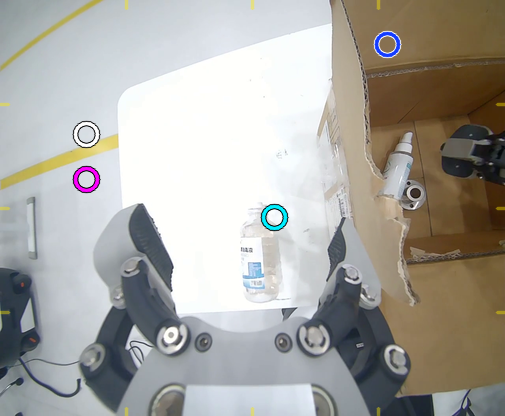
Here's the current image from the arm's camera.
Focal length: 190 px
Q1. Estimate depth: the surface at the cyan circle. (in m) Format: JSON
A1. {"value_m": 0.40}

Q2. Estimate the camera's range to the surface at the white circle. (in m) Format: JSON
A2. {"value_m": 1.32}

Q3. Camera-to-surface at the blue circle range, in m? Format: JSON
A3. {"value_m": 0.20}

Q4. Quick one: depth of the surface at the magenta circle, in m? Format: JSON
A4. {"value_m": 1.27}

